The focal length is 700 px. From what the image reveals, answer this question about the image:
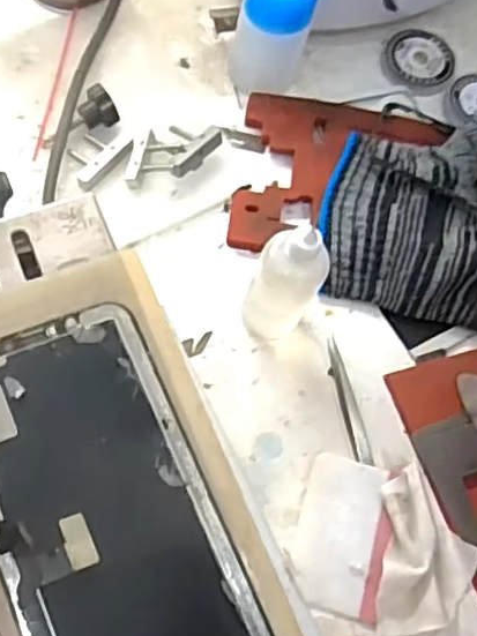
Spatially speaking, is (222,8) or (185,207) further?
(222,8)

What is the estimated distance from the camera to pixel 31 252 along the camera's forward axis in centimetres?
23.8

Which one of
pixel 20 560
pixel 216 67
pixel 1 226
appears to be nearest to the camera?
pixel 20 560

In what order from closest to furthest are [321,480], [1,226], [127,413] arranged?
[127,413] < [1,226] < [321,480]

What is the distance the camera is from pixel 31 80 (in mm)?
447

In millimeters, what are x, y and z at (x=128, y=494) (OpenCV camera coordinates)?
(-33, 54, 204)

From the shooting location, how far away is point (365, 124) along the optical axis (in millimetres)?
471

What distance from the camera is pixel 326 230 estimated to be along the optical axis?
0.431m

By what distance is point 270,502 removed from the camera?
0.366m

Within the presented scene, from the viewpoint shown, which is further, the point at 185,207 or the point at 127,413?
the point at 185,207

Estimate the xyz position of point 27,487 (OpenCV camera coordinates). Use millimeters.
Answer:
(-63, 51, 199)

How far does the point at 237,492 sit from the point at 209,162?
0.903ft

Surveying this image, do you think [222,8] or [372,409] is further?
[222,8]

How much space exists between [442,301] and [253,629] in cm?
27.4

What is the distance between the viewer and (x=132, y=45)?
47.5 centimetres

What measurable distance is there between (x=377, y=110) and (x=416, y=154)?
0.045m

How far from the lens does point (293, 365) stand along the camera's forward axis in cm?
40.7

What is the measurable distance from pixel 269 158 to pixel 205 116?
0.163ft

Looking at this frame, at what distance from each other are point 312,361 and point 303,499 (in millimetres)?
82

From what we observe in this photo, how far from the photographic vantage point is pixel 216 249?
0.431 metres

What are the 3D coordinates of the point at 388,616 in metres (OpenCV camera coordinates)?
(0.076, 0.154, 0.350)

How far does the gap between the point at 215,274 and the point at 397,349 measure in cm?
11.5

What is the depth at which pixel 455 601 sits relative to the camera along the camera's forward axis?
362 millimetres
